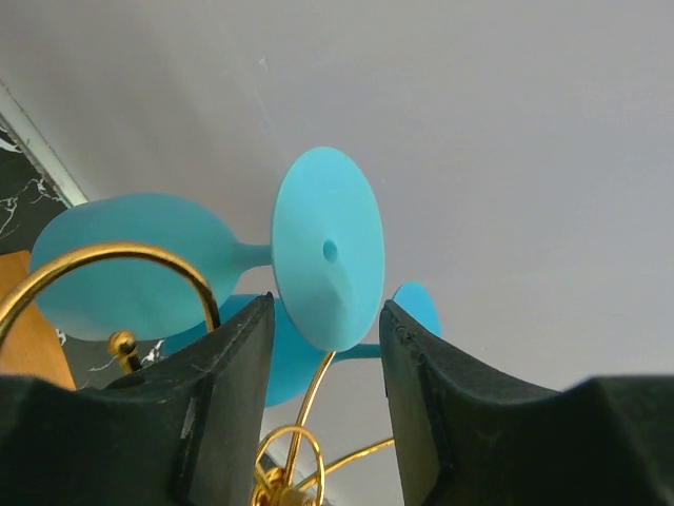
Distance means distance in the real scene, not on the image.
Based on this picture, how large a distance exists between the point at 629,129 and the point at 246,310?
0.754 feet

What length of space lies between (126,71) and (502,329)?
0.367m

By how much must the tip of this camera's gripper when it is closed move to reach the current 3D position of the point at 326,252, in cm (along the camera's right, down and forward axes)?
(0.1, -2.0, 0.5)

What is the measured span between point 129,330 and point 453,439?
0.601 feet

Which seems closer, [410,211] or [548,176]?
[548,176]

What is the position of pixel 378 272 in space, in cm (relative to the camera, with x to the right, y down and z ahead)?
(2.1, 0.7, 17.9)

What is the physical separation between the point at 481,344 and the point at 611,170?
181mm

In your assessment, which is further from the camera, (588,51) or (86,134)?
(86,134)

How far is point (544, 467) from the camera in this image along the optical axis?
0.134ft

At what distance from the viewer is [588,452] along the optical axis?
34mm

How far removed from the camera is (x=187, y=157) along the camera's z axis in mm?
349

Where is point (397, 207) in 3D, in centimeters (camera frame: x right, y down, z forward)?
(5.1, -3.6, 30.8)

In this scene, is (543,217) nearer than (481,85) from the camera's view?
No

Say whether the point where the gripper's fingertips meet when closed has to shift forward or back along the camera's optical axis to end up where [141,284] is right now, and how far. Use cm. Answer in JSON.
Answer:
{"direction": "forward", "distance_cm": 4.0}

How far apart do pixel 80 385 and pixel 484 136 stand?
41.8 centimetres

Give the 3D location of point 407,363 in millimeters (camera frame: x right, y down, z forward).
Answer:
(18, 24, 94)

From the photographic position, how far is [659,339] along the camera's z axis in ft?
0.976

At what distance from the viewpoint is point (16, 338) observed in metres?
0.338

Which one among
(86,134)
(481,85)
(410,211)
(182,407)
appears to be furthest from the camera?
(86,134)

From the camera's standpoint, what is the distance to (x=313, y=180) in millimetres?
147

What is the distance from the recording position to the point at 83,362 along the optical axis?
40.1 centimetres

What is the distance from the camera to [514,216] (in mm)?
279

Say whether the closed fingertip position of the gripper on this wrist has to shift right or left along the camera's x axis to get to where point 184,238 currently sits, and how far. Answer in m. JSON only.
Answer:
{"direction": "left", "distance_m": 0.066}

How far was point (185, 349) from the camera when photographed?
97 millimetres

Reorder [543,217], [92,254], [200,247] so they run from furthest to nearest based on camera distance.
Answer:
[543,217] → [200,247] → [92,254]

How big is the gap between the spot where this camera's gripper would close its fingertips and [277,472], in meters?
0.069

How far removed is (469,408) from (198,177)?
0.344 metres
